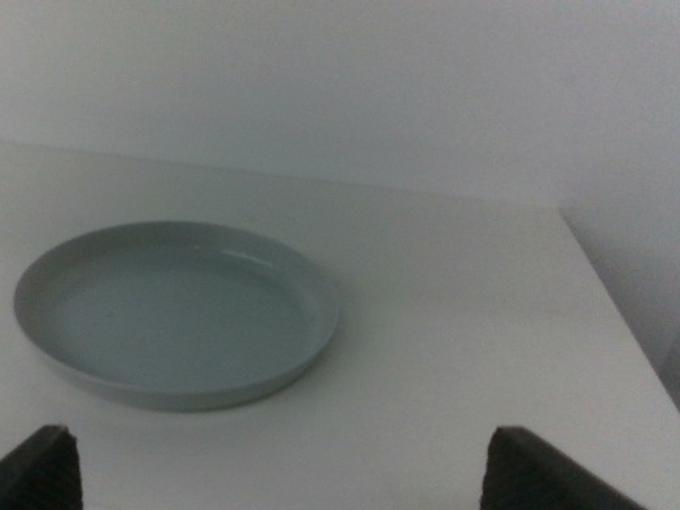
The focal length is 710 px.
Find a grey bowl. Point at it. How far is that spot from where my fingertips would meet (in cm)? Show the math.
Where the fingertips would meet: pixel (288, 471), depth ~ 11.9 cm
Grey bowl: pixel (180, 312), depth ~ 43.9 cm
Forward = object depth - fingertip depth = 43.9 - 11.9 = 32.0 cm
Right of the fingertips ~ -4.9 cm
Down from the fingertips ~ -1.3 cm
Distance = sqrt(forward**2 + right**2 + down**2) = sqrt(32.0**2 + (-4.9)**2 + (-1.3)**2) = 32.4 cm
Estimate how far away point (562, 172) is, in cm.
62.4
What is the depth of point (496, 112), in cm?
60.3
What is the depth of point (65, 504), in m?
0.107
